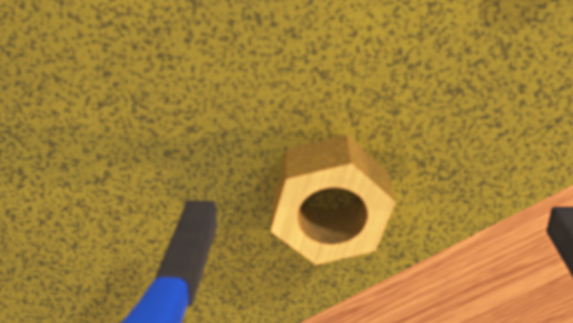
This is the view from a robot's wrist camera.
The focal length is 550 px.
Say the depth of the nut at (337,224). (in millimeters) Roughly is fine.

173 millimetres

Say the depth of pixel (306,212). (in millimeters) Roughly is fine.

173 millimetres

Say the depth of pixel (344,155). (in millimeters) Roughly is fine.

154 millimetres

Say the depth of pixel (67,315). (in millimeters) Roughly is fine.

204 millimetres

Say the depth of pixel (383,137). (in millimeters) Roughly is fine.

165 millimetres

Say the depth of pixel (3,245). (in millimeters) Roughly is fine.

187 millimetres

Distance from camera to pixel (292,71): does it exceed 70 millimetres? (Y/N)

Y

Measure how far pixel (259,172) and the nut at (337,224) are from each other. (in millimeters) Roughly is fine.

29 millimetres

